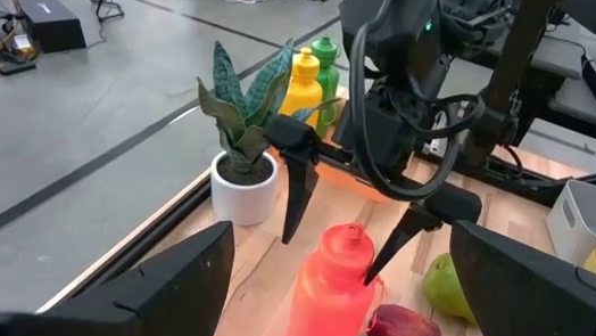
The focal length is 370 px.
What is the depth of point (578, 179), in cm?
62.7
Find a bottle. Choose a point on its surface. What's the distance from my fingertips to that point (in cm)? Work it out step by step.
Where the fingertips would meet: pixel (345, 234), depth ≈ 11.0 cm
Bottle: pixel (332, 295), depth ≈ 30.0 cm
Forward = object depth - fingertip depth = 30.0 - 11.0 = 19.0 cm
Right of the fingertips ≈ 0.7 cm
Down from the fingertips ≈ 8.3 cm
Total distance = √(forward² + right² + down²) = √(19.0² + 0.7² + 8.3²) = 20.7 cm
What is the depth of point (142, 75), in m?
2.535
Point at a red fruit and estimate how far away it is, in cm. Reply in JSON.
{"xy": [405, 335], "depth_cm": 38.5}
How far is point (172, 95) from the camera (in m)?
2.395
